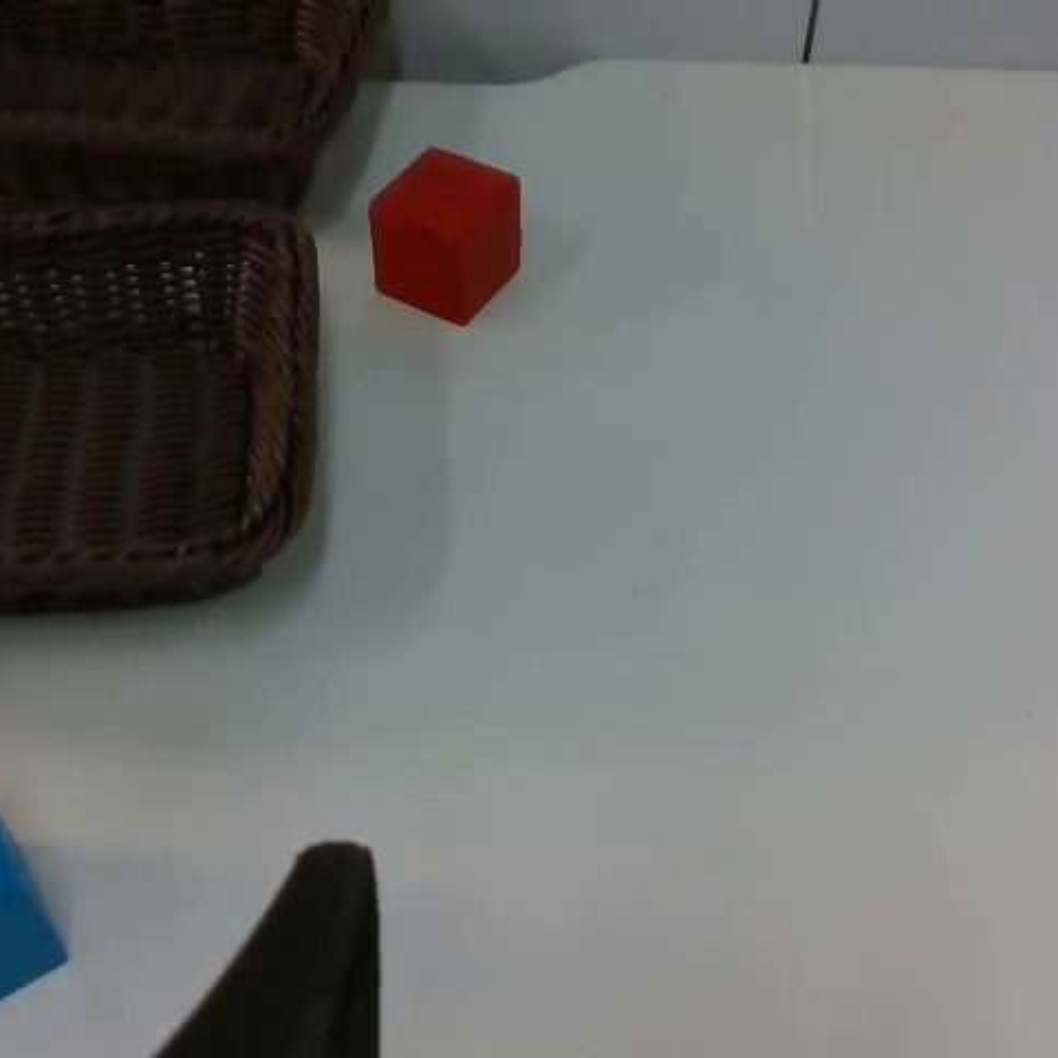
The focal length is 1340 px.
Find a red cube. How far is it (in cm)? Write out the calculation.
Pixel: (446, 225)
Edges: (370, 206), (519, 262)
Size in the image = sqrt((519 - 370)**2 + (262 - 206)**2) = 159 px
Actual size ~ 7.3 cm
Depth = focal length * actual size / size in the image = 1340 * 7.3 / 159 = 61.5 cm
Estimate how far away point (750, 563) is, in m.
0.497
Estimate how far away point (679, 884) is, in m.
0.416
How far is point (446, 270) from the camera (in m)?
0.573
